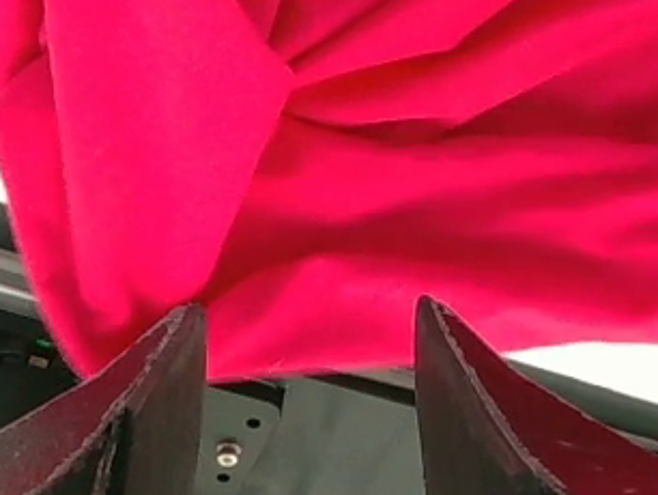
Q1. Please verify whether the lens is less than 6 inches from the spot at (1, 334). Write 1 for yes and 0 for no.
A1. 0

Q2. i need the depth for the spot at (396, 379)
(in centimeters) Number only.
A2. 35.7

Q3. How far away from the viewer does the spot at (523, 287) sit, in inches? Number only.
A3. 10.5

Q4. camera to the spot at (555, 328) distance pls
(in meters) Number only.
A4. 0.269

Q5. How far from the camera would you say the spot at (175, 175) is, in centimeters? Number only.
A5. 22.9

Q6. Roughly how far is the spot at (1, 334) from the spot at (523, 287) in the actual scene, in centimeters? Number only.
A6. 19.6

